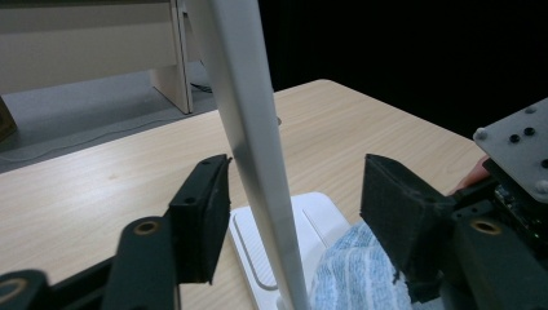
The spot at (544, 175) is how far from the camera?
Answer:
128 millimeters
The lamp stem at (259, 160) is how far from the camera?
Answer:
80 millimeters
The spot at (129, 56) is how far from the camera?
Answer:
1413 millimeters
